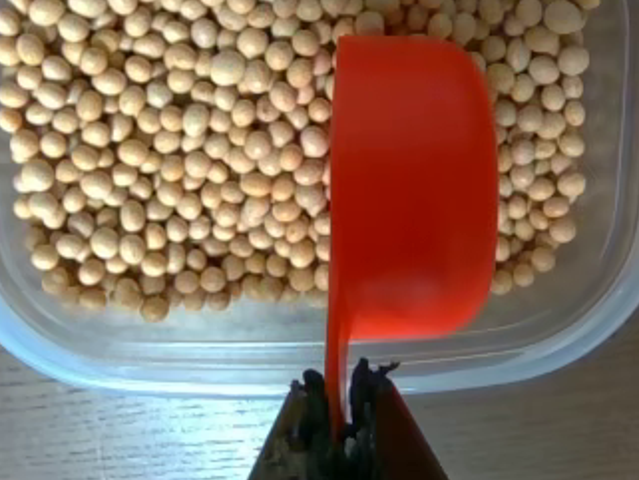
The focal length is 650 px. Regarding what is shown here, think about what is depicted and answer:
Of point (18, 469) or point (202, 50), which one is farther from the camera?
point (18, 469)

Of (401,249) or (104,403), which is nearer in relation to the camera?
(401,249)

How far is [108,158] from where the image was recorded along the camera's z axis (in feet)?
0.491

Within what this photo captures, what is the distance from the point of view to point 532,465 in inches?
9.65

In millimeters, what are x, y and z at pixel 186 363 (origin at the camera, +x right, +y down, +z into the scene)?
(-32, 29, 157)

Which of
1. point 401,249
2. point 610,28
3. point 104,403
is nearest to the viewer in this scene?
point 401,249

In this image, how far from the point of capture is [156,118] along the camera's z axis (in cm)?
14.9

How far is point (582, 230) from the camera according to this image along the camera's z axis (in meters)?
0.155

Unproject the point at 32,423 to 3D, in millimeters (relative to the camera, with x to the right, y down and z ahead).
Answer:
(-105, 67, 240)

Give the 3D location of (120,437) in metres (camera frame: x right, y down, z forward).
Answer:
(-0.073, 0.072, 0.242)

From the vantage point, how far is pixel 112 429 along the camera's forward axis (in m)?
0.241

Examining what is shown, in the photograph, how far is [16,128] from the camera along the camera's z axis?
14.3 cm

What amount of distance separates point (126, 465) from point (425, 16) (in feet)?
0.636

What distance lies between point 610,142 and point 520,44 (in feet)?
0.099

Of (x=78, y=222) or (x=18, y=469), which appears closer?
(x=78, y=222)

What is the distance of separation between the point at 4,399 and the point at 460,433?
16.6 centimetres

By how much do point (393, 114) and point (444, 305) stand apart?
32mm

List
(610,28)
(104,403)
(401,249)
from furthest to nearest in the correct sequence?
(104,403) → (610,28) → (401,249)

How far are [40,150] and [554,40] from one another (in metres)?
0.120

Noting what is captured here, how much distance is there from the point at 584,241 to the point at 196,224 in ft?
0.308

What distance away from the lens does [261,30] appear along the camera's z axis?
0.471 ft

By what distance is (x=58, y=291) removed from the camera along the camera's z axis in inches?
6.09

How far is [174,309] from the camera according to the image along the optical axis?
164 millimetres
